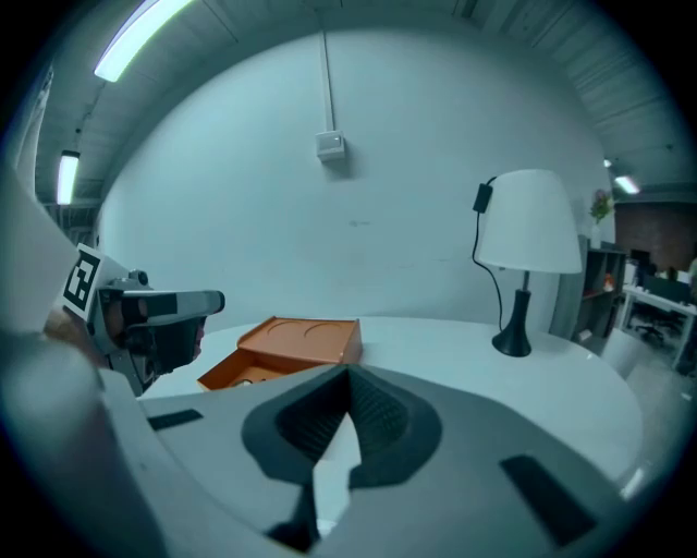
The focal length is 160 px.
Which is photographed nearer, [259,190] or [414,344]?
[414,344]

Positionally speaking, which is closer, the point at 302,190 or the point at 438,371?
the point at 438,371

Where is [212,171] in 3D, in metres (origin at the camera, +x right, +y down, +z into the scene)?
(-0.595, -0.472, 0.507)

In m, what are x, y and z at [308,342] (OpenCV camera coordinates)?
(-0.083, 0.122, 0.309)

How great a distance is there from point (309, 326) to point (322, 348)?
0.328 ft

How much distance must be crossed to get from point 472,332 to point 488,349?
7.8 cm

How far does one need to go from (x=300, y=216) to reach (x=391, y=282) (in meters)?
0.381

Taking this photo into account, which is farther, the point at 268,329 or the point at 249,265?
the point at 249,265

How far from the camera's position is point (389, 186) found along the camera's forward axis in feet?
1.564

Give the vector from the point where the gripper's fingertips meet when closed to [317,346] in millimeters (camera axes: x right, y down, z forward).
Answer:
(-56, 71, 191)

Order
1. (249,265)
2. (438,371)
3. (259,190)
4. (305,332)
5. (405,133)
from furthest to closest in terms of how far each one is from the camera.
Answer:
(249,265)
(259,190)
(405,133)
(305,332)
(438,371)

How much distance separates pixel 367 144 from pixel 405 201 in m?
0.232

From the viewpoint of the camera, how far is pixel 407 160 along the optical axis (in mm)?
451

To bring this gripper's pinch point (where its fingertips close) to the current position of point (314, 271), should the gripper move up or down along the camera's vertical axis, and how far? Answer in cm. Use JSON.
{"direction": "up", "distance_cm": 8.4}

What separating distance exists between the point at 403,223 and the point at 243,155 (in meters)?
0.670

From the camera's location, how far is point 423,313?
0.549 metres

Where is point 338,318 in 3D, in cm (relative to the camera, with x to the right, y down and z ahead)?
(-4.5, 13.7, 58.3)

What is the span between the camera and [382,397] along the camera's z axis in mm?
71

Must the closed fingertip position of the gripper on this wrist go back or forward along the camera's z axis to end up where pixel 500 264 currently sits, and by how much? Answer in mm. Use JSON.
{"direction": "forward", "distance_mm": 121}

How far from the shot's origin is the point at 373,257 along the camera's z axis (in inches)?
20.83

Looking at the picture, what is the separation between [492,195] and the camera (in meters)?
0.244

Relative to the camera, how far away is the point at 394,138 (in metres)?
0.438

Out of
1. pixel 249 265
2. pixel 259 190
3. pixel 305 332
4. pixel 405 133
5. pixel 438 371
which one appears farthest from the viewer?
pixel 249 265

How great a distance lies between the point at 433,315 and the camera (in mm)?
546

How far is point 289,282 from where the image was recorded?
1.884 feet

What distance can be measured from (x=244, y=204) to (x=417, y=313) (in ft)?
2.483

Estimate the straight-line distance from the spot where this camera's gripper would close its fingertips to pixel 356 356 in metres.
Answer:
0.247
